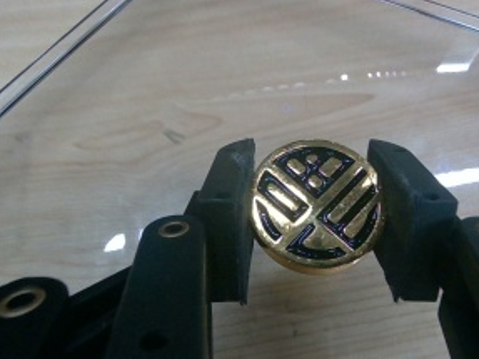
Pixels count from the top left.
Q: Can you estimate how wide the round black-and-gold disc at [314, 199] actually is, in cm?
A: That'd be about 3.1 cm.
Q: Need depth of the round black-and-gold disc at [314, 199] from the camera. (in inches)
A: About 3.5 in.
